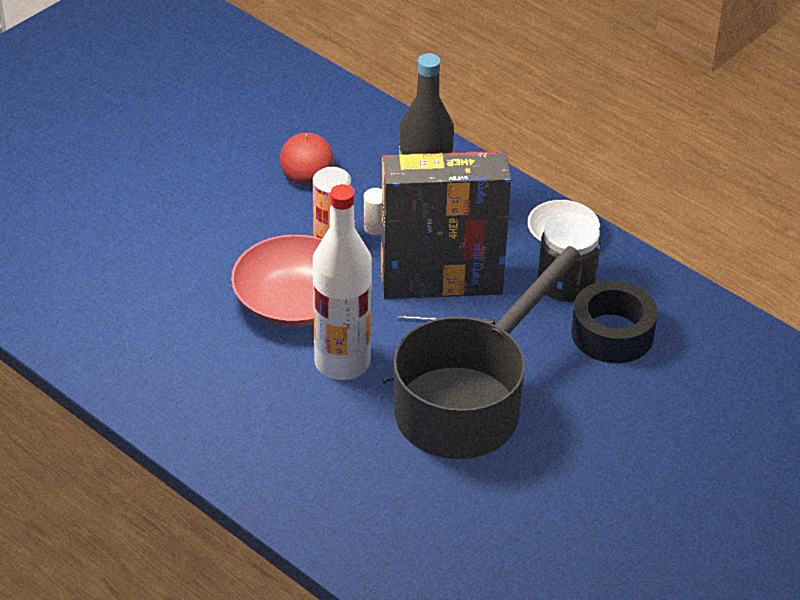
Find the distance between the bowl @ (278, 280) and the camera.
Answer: 2.86 m.
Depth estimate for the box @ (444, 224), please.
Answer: 2.76 m.
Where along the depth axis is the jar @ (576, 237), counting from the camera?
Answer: 2.79 m.
